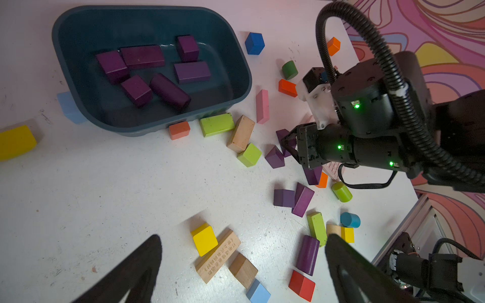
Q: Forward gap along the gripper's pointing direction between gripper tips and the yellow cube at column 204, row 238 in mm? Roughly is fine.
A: 103
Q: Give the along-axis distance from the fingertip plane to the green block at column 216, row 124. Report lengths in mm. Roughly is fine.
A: 228
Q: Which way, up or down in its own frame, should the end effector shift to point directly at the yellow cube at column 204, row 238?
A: down
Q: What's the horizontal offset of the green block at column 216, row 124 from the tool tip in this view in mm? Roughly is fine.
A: 48 left
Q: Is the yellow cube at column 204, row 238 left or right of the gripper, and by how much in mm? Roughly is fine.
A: 56 left
